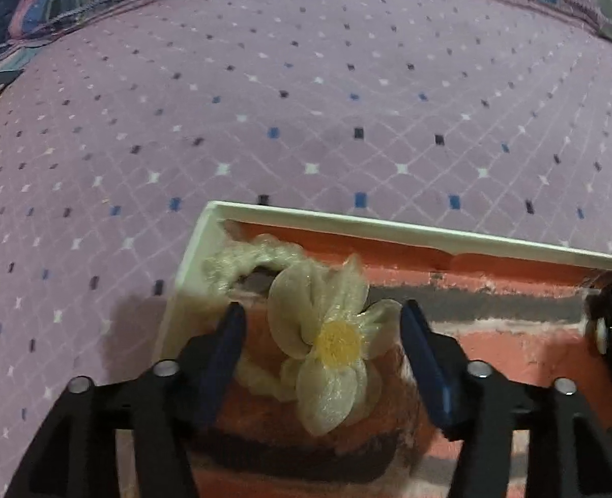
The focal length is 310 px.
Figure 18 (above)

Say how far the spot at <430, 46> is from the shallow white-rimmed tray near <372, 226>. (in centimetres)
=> 26.2
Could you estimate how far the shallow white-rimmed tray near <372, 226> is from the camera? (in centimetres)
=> 12.8
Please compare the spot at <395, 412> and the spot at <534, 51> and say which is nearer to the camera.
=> spot at <395, 412>
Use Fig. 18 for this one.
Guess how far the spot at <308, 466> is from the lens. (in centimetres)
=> 11.3
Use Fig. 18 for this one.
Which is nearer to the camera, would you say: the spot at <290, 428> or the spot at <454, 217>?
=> spot at <290, 428>
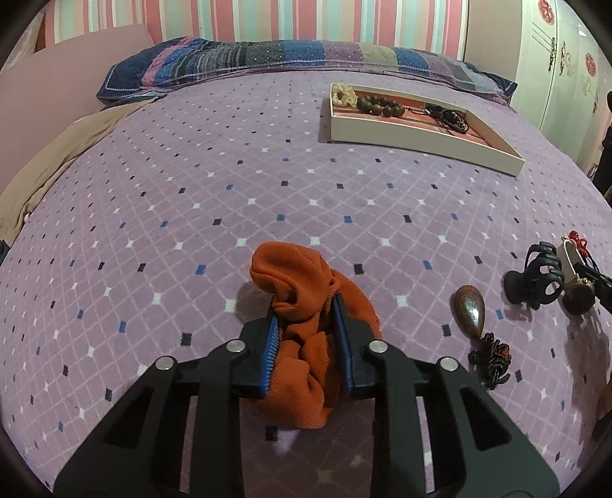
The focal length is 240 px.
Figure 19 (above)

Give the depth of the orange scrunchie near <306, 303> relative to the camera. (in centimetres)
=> 10.0
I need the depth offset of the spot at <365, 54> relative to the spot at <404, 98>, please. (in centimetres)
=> 33.1
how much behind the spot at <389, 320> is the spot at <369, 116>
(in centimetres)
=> 22.9
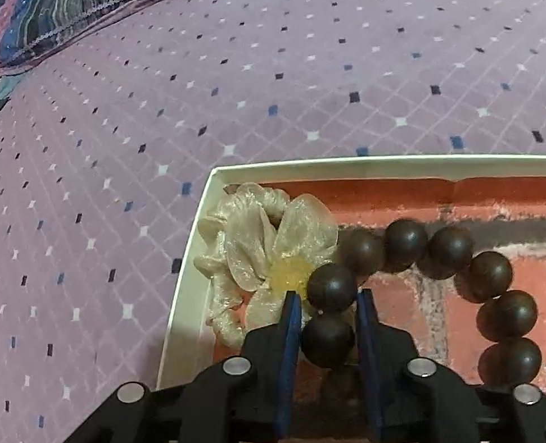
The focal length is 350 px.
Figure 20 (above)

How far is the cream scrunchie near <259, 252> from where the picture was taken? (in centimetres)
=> 13.9
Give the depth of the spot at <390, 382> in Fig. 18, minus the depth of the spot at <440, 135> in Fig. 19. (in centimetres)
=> -13.0
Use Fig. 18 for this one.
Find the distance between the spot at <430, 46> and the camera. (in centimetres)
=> 26.1
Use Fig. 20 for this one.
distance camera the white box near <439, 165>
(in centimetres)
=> 13.6
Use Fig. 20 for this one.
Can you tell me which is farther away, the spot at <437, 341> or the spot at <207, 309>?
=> spot at <207, 309>
